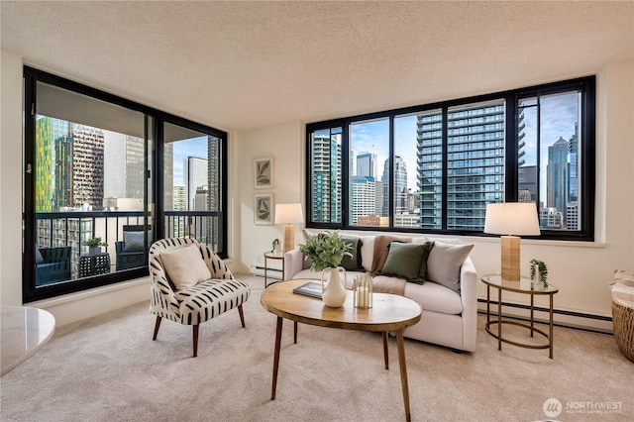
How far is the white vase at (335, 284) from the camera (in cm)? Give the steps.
Edge pixels: (332, 267), (334, 308)
Real size ≈ 25.8 cm
Size in pixels = √((334 - 332)² + (308 - 267)²) = 41 px
Focal length ≈ 280 px
Depth = focal length × real size / size in pixels = 280 × 25.8 / 41 = 176.2 cm
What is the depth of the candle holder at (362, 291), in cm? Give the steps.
Edge pixels: (363, 273), (363, 309)
Real size ≈ 22.8 cm
Size in pixels = 309 - 273 = 36 px
Depth = focal length × real size / size in pixels = 280 × 22.8 / 36 = 177.3 cm
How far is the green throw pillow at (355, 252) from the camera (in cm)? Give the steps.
Edge pixels: (352, 236), (352, 271)
Real size ≈ 38.5 cm
Size in pixels = 271 - 236 = 35 px
Depth = focal length × real size / size in pixels = 280 × 38.5 / 35 = 308.0 cm
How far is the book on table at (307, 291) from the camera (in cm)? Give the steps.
Edge pixels: (293, 289), (322, 295)
Real size ≈ 21.9 cm
Size in pixels = √((322 - 293)² + (295 - 289)²) = 30 px
Depth = focal length × real size / size in pixels = 280 × 21.9 / 30 = 204.4 cm
